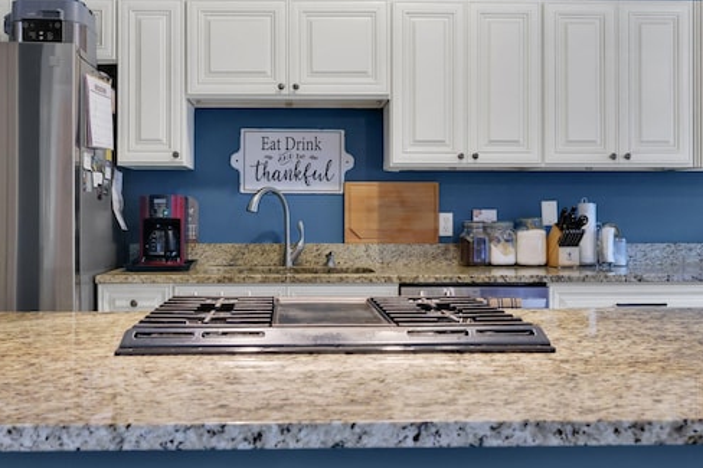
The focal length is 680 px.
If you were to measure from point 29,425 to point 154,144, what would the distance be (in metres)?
2.57

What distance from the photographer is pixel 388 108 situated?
3285mm

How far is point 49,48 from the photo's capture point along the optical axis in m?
2.56

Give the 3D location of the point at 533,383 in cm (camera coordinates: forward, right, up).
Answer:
(90, 23, -19)

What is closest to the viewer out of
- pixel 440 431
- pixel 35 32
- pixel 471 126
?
pixel 440 431

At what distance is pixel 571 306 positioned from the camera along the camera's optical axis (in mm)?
2930

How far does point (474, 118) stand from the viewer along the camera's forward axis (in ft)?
10.6

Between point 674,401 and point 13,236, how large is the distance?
2.38 m

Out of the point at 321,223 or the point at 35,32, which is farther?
the point at 321,223

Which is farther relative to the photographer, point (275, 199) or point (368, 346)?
point (275, 199)

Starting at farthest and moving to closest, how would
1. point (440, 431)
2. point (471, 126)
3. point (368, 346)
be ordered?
point (471, 126) > point (368, 346) > point (440, 431)

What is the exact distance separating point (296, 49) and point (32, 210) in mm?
1368

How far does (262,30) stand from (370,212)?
107 cm

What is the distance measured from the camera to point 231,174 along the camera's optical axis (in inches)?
140

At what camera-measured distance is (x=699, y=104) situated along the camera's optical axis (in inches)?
131

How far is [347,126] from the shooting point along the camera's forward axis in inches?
141

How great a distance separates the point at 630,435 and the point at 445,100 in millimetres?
2609

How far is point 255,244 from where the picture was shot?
354cm

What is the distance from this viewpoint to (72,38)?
2.79m

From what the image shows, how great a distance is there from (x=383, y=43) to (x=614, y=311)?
194 centimetres

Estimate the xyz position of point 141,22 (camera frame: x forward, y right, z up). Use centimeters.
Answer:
(310, -97, 98)

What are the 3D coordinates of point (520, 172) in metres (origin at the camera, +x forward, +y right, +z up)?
(3.61, 0.88, 0.32)

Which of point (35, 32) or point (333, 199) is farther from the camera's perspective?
point (333, 199)
